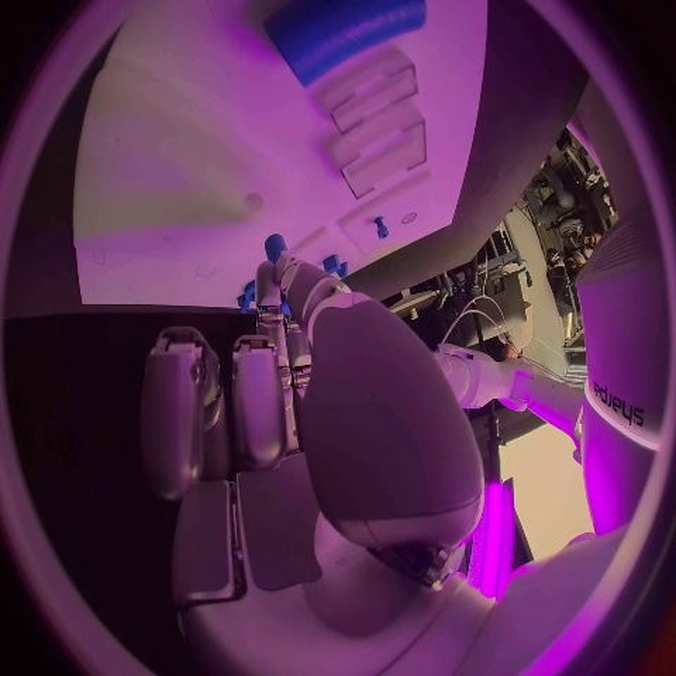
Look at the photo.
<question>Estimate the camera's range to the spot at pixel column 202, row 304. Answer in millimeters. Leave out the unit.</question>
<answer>251</answer>
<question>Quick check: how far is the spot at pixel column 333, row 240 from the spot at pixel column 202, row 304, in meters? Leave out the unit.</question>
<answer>0.211</answer>
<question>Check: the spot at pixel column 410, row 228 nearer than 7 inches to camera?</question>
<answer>No.</answer>
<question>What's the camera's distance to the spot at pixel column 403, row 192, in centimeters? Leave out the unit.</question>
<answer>17.1</answer>
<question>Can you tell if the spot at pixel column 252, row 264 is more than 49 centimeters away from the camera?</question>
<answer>No.</answer>
